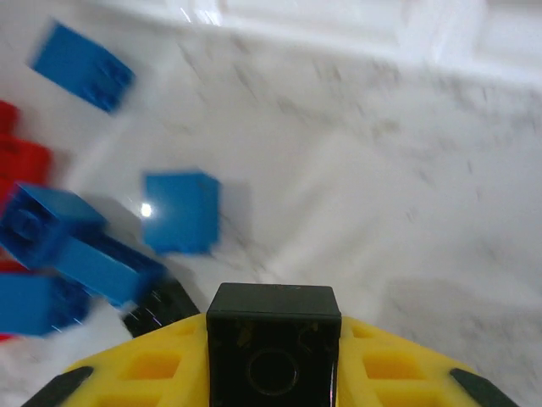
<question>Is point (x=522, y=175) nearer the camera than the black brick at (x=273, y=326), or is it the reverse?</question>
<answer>The black brick at (x=273, y=326).</answer>
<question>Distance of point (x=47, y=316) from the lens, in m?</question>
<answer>Approximately 0.176 m.</answer>
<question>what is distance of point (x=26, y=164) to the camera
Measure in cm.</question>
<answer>Approximately 19.9 cm.</answer>
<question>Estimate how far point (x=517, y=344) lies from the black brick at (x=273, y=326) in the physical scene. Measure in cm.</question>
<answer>Approximately 15.5 cm.</answer>
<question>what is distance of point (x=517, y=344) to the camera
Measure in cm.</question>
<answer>Approximately 16.4 cm.</answer>
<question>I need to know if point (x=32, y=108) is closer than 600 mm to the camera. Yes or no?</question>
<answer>Yes.</answer>
